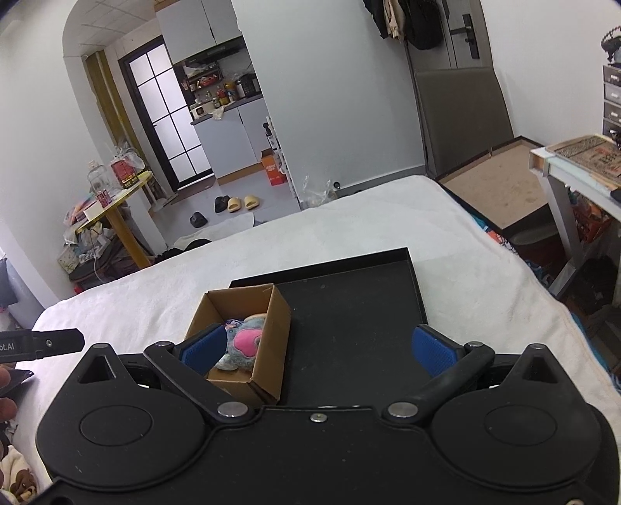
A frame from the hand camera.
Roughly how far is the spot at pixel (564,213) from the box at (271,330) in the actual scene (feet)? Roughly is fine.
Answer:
2 feet
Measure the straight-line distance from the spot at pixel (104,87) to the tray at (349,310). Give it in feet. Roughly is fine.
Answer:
12 feet
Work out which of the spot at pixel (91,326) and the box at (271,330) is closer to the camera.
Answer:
The box at (271,330)
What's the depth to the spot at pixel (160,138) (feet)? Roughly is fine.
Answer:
9 feet
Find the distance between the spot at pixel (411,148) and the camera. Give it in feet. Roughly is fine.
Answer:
6 feet
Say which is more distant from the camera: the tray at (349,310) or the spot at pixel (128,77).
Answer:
The spot at pixel (128,77)
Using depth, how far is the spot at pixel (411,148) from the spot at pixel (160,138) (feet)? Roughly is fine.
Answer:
9 feet
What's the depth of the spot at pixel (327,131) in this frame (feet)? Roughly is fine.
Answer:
5 feet
